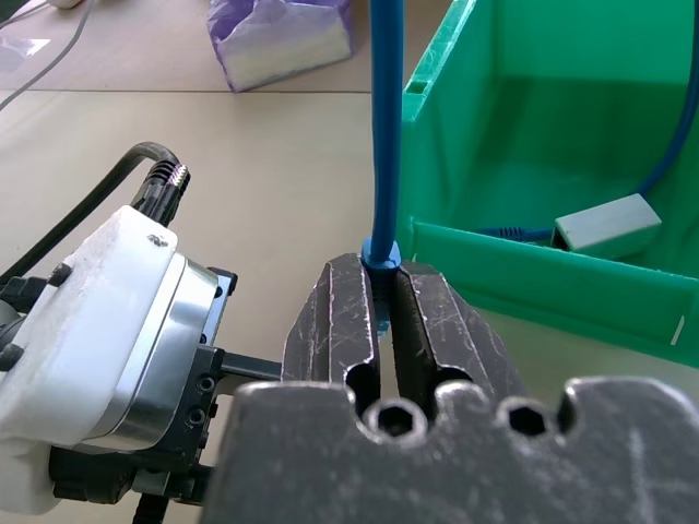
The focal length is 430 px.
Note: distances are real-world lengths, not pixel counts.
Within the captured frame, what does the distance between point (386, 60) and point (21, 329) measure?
0.11m

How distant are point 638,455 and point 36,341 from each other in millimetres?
106

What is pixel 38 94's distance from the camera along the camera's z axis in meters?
0.43

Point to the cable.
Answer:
(384,130)

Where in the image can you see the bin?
(545, 164)

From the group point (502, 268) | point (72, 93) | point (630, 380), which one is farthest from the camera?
point (72, 93)

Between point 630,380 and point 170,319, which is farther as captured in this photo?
point 170,319

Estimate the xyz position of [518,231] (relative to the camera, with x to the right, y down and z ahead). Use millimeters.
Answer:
(79, -12, 197)

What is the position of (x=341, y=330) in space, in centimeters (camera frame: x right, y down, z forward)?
(0.0, 1.1, 6.9)

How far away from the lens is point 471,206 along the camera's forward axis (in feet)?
0.72

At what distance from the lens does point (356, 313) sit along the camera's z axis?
72 mm

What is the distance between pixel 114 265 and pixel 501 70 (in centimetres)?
24.4

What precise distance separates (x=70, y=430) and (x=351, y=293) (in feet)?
0.19

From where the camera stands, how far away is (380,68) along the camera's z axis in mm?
69

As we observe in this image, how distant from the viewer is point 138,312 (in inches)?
3.47

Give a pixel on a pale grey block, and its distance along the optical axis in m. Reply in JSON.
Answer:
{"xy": [606, 225], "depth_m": 0.176}

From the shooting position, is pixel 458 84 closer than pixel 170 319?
No

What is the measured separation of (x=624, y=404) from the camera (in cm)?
4.8

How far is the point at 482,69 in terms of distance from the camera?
0.750 feet

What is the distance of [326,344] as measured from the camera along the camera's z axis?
0.218 feet
